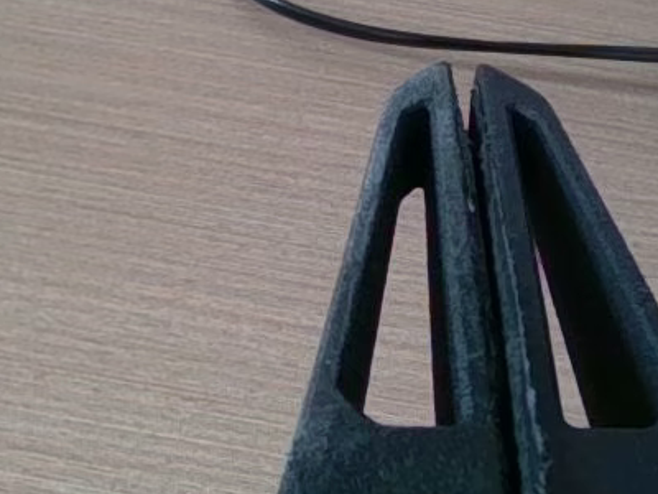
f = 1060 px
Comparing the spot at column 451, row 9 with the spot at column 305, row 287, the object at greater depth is the spot at column 451, row 9.
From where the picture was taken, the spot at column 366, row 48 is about 12.3 inches away.
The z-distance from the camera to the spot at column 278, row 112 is 11.4 inches.
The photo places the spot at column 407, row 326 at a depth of 9.7 inches.
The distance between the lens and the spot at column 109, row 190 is 10.4 inches.
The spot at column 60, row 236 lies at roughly 10.0 inches from the camera.
